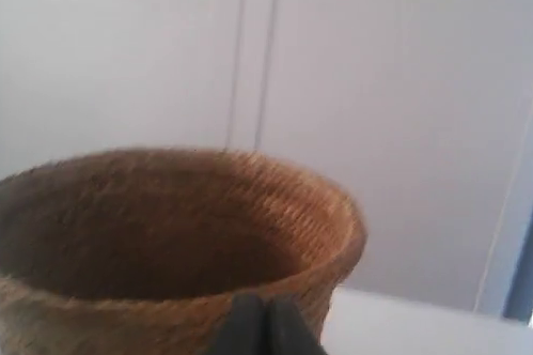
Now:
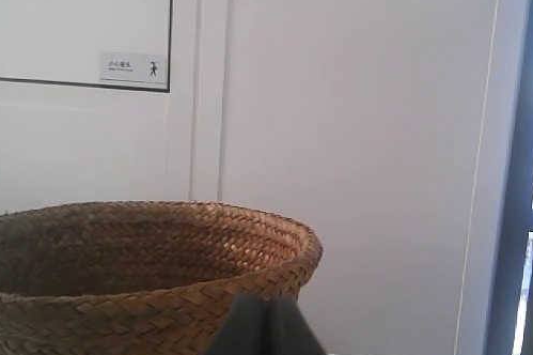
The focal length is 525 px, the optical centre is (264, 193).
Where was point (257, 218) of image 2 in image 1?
[300, 180]
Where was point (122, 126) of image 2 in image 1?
[164, 32]
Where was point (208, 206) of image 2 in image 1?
[251, 159]
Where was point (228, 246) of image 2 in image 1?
[267, 204]
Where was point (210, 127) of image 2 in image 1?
[256, 39]
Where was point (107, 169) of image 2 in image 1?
[149, 77]
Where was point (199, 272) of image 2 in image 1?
[238, 225]
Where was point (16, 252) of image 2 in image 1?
[59, 204]
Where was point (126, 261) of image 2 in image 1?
[167, 210]
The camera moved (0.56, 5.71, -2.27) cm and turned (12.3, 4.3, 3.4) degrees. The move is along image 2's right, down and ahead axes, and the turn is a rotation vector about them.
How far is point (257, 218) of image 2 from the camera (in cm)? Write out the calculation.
Match in image 1: (300, 180)
Lens distortion: small
Without the rotation = (300, 180) rotated by (-12.3, -4.3, -3.4) degrees = (263, 293)
Parallax in y = 293 - 218 = 75 px
Pixels from centre = 293 - 193 = 100 px
Depth = (focal length * move down - pixels from centre * move ahead) / parallax = (525 * 5.71 - 100 * (-2.27)) / 75 = (2997.75 - (-227)) / 75 = 3224.75 / 75 = 43.0 cm
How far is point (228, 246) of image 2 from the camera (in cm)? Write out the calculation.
Match in image 1: (267, 204)
Lens distortion: small
Without the rotation = (267, 204) rotated by (-12.3, -4.3, -3.4) degrees = (231, 320)
Parallax in y = 320 - 246 = 74 px
Pixels from centre = 320 - 193 = 127 px
Depth = (focal length * move down - pixels from centre * move ahead) / parallax = (525 * 5.71 - 127 * (-2.27)) / 74 = (2997.75 - (-288.29)) / 74 = 3286.04 / 74 = 44.4 cm
